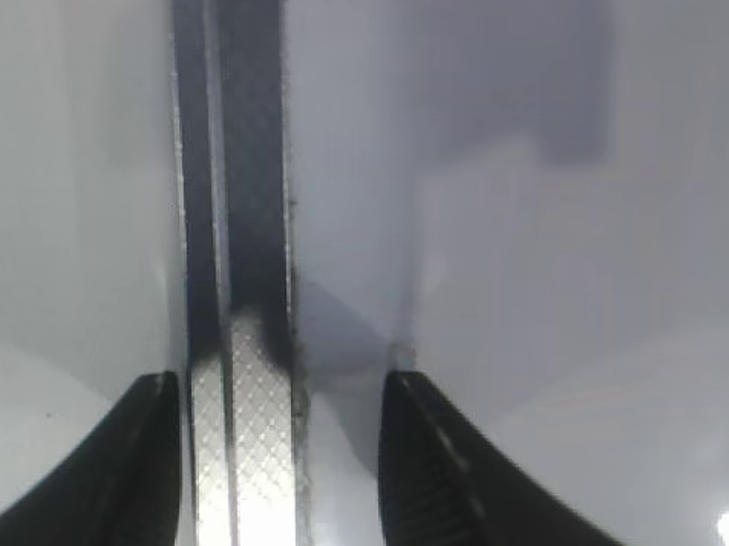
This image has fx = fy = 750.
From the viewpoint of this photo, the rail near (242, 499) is 5 inches away.
